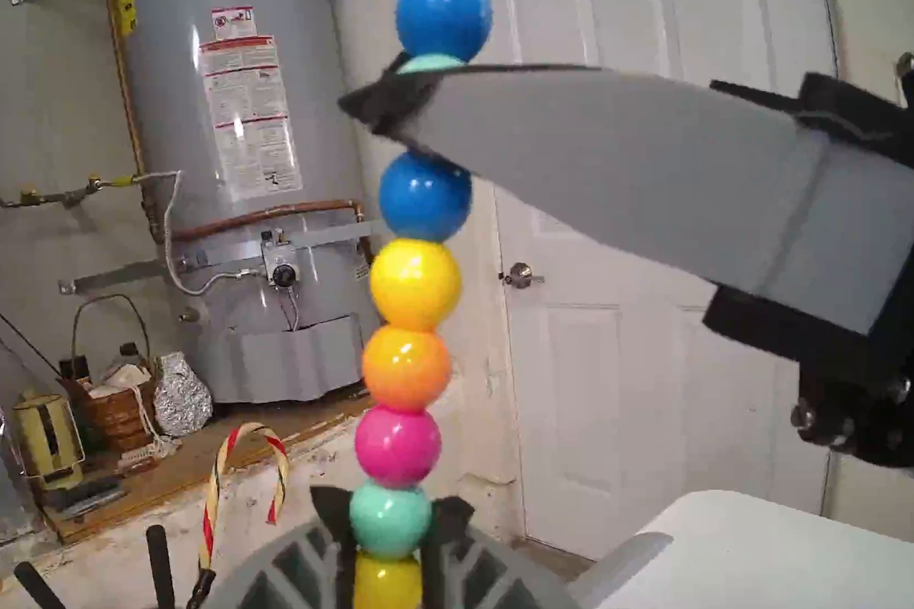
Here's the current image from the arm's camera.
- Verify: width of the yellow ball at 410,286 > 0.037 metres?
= nope
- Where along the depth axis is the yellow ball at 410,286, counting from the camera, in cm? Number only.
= 9.4
